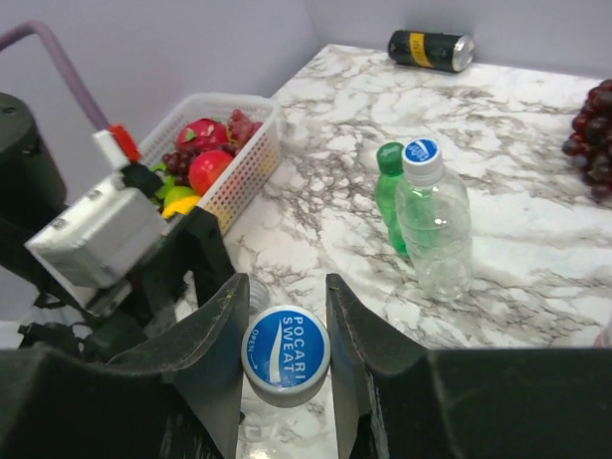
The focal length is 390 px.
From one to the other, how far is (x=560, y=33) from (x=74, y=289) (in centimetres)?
67.1

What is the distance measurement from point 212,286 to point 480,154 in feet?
1.453

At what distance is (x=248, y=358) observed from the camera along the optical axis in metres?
0.117

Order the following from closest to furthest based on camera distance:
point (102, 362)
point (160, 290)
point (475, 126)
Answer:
point (102, 362) < point (160, 290) < point (475, 126)

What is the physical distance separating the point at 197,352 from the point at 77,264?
0.345ft

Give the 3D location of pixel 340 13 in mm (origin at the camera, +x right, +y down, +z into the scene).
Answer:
(73, -453, 816)

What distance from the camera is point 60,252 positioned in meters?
0.156

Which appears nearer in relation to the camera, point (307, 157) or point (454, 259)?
point (454, 259)

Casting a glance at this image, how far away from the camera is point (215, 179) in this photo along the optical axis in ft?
1.917

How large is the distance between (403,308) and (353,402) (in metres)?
0.401

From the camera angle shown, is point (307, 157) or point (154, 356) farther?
point (307, 157)

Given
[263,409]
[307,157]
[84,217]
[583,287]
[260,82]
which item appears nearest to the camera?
[84,217]

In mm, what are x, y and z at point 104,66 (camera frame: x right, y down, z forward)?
(-342, -277, 658)

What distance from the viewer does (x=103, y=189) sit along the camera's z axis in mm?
178

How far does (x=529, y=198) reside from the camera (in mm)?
481

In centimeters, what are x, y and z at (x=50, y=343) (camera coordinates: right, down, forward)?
(-30.7, 13.6, 46.1)

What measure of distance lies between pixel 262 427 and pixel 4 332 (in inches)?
12.34

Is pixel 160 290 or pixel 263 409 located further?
pixel 263 409

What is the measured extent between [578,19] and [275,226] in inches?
19.97

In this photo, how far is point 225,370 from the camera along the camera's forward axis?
0.333 ft

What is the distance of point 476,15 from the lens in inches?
24.32

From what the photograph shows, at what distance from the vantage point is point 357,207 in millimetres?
577

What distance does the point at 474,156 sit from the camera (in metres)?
0.552
